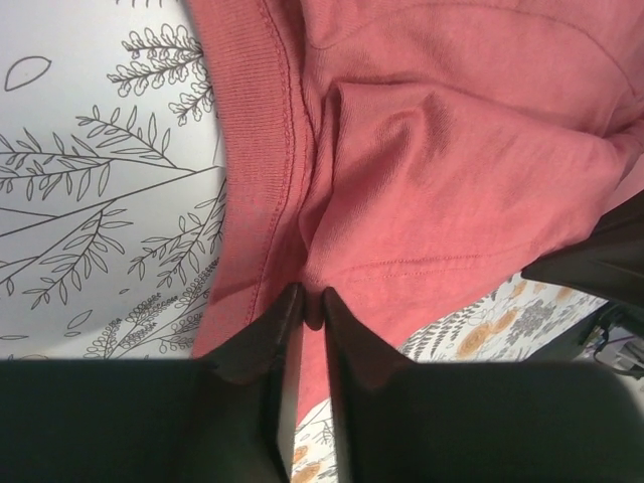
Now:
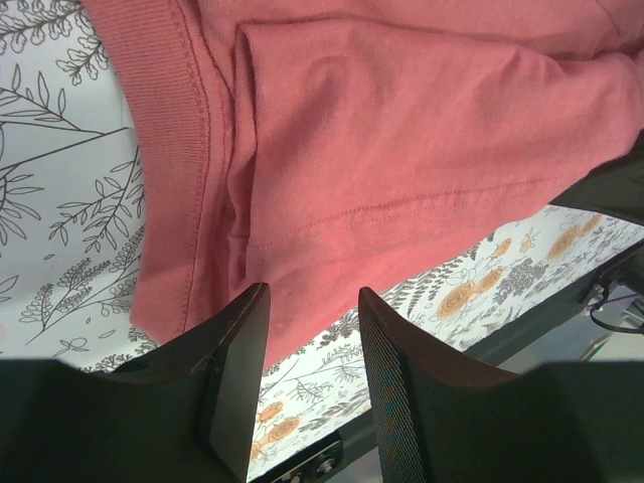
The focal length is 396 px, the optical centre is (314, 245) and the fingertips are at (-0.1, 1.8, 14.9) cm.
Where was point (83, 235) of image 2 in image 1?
[158, 270]
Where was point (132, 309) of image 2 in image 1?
[191, 345]
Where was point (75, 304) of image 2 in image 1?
[138, 340]
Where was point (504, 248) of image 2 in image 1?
[520, 289]
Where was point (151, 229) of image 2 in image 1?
[224, 261]
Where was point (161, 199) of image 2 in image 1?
[237, 234]
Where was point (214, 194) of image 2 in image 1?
[284, 232]
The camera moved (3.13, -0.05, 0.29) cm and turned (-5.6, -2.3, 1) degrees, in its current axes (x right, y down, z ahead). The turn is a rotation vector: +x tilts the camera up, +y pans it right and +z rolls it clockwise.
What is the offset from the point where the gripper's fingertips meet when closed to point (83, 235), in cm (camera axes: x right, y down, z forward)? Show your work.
In image 1: (158, 270)
Lens distortion: small
With the camera's turn undone = (158, 270) rotated by (5.6, 2.3, -1) degrees = (176, 234)
Disparity in x = 176 - 83 = 93 px
Pixels from centre = 176 - 314 = -138 px
Depth = (focal length * move right - pixels from centre * move ahead) / disparity = (396 * 3.13 - (-138) * 0.29) / 93 = (1239.48 - (-40.02)) / 93 = 1279.5 / 93 = 13.8 cm
Right of the camera = (x - centre x) * depth / focal length = (83 - 314) * 13.8 / 396 = -8.1 cm
Down from the camera = (y - centre y) * depth / focal length = (235 - 245) * 13.8 / 396 = -0.3 cm
From the fingertips = (right, down, depth) - fingertips = (-8.1, -0.3, 13.8) - (-0.1, 1.8, 14.9) = (-8.0, -2.1, -1.1) cm
Between the fingers? no
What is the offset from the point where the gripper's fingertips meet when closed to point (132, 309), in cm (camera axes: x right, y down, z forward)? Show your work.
In image 1: (191, 345)
Lens distortion: small
With the camera's turn undone = (191, 345) rotated by (5.6, 2.3, -1) degrees = (212, 306)
Disparity in x = 212 - 132 = 80 px
Pixels from centre = 212 - 314 = -102 px
Depth = (focal length * move right - pixels from centre * move ahead) / disparity = (396 * 3.13 - (-102) * 0.29) / 80 = (1239.48 - (-29.58)) / 80 = 1269.06 / 80 = 15.9 cm
Right of the camera = (x - centre x) * depth / focal length = (132 - 314) * 15.9 / 396 = -7.3 cm
Down from the camera = (y - centre y) * depth / focal length = (309 - 245) * 15.9 / 396 = 2.6 cm
From the fingertips = (right, down, depth) - fingertips = (-7.3, 2.6, 15.9) - (-0.1, 1.8, 14.9) = (-7.2, 0.8, 1.0) cm
Between the fingers? no
